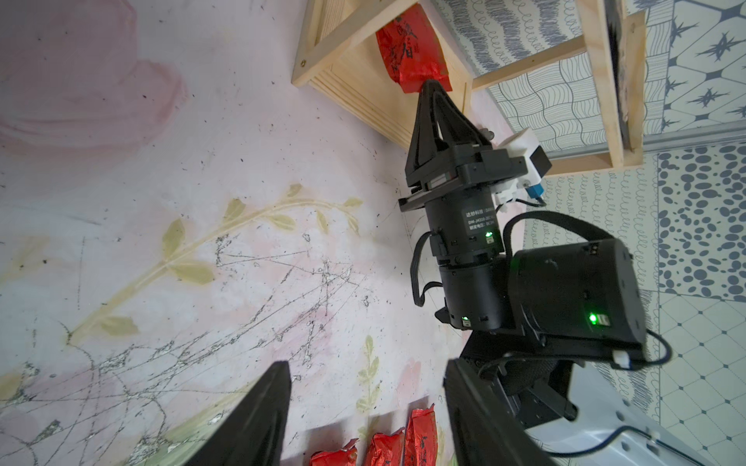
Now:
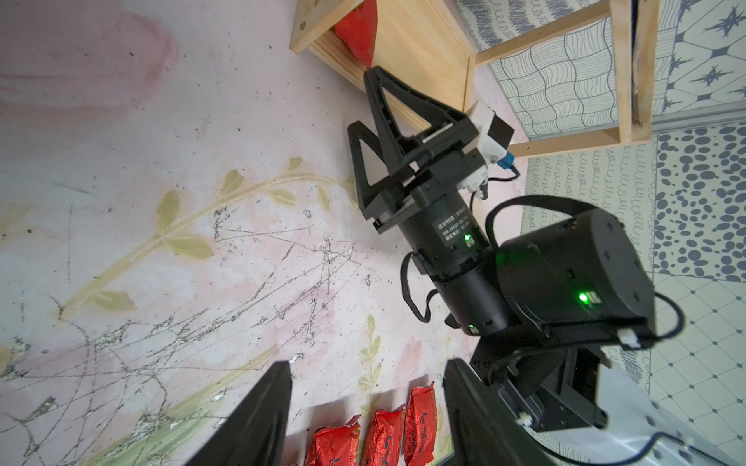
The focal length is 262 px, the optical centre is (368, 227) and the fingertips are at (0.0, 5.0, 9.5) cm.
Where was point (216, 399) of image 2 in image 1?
[214, 422]
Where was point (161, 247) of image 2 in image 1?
[165, 273]
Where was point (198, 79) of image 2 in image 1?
[205, 116]
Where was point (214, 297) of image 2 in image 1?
[214, 320]
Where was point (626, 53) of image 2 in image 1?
[608, 88]
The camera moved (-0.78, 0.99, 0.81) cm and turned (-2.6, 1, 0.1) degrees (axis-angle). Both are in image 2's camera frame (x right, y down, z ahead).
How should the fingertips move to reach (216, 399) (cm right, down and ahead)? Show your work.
In image 1: (214, 422)
Lens distortion: small
Without the rotation = (214, 422) rotated by (2.6, -1, -0.1) degrees = (213, 406)
Parallax in y = 406 - 399 = 7 px, too small to triangulate
Depth by eye ~ 20.1 cm
Right of the camera ~ -11.6 cm
Down from the camera ~ 12.5 cm
From the fingertips = (right, down, depth) - fingertips = (-11.6, 12.5, 20.1) - (0.0, 5.0, 9.5) = (-11.6, 7.5, 10.6) cm
Between the fingers? no
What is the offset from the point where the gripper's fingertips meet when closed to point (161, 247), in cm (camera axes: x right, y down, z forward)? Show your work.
In image 1: (165, 273)
Lens distortion: small, but non-square pixels can throw off triangulation
Depth by eye ~ 17.4 cm
Right of the camera = (x - centre x) * depth / focal length = (161 - 368) * 17.4 / 262 = -13.7 cm
Down from the camera = (y - centre y) * depth / focal length = (247 - 227) * 17.4 / 262 = 1.3 cm
From the fingertips = (right, down, depth) - fingertips = (-13.7, 1.3, 17.4) - (0.0, 5.0, 9.5) = (-13.7, -3.7, 7.9) cm
Between the fingers? no
